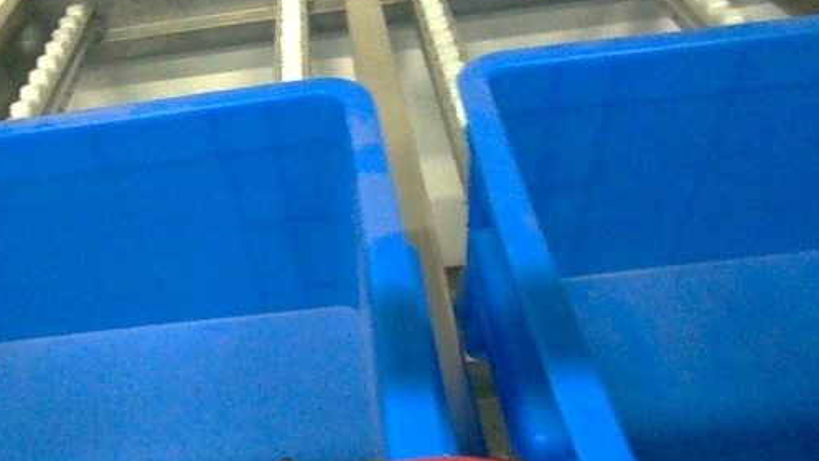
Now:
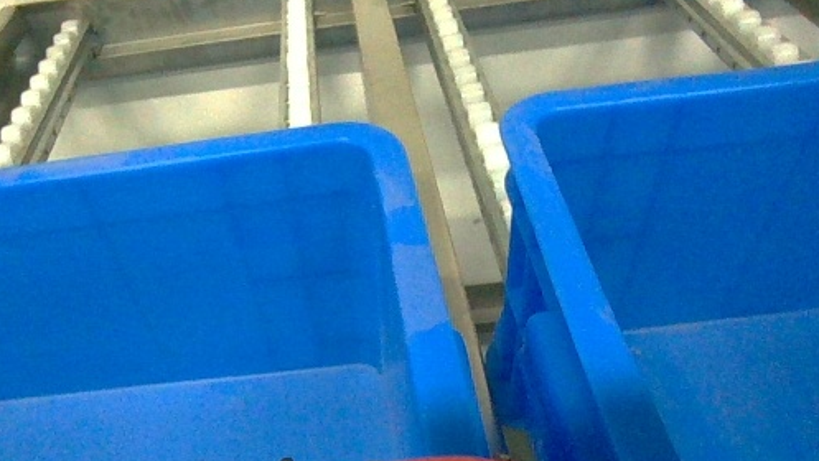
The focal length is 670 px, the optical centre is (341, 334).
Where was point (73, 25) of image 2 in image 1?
[78, 9]
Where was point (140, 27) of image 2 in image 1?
[143, 12]
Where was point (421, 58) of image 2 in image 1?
[410, 43]
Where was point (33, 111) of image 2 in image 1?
[41, 88]
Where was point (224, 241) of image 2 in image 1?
[218, 186]
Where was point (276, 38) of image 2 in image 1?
[271, 23]
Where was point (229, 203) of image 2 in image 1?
[222, 150]
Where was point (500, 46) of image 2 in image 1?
[485, 32]
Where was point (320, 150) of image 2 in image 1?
[301, 101]
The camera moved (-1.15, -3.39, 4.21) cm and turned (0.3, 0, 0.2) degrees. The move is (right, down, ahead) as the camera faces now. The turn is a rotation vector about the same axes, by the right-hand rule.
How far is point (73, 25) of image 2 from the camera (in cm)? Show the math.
In image 1: (78, 9)
Lens distortion: small
Without the rotation = (78, 9) rotated by (-0.3, 0, -0.2) degrees = (78, 14)
Disparity in y = 14 - 25 = -11 px
Pixels from centre = 14 - 334 = -320 px
Depth = (focal length × move down - pixels from centre × move ahead) / disparity = (670 × (-3.39) - (-320) × 4.21) / (-11) = (-2271.3 - (-1347.2)) / (-11) = -924.1 / (-11) = 84.0 cm
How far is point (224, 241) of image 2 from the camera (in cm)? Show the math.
In image 1: (218, 186)
Lens distortion: small
Without the rotation = (218, 186) rotated by (-0.3, 0, -0.2) degrees = (218, 190)
Disparity in y = 190 - 241 = -51 px
Pixels from centre = 190 - 334 = -144 px
Depth = (focal length × move down - pixels from centre × move ahead) / disparity = (670 × (-3.39) - (-144) × 4.21) / (-51) = (-2271.3 - (-606.24)) / (-51) = -1665.06 / (-51) = 32.6 cm
